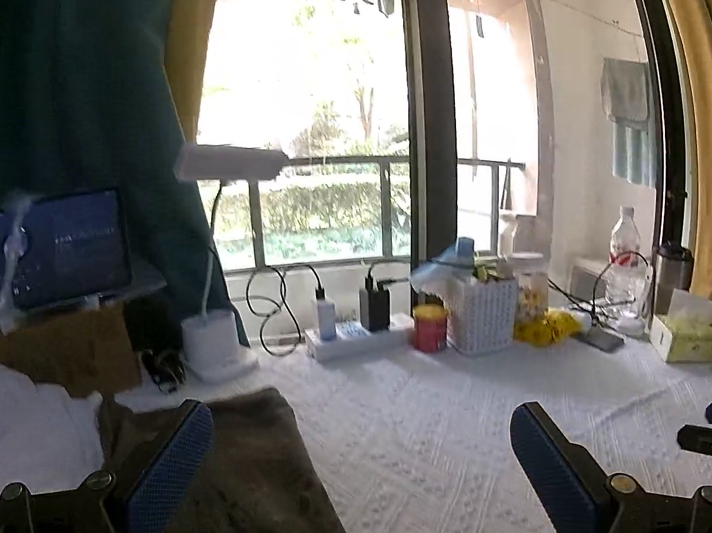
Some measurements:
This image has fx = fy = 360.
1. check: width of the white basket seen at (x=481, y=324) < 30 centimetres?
Yes.
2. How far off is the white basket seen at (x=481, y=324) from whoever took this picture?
0.525 metres.
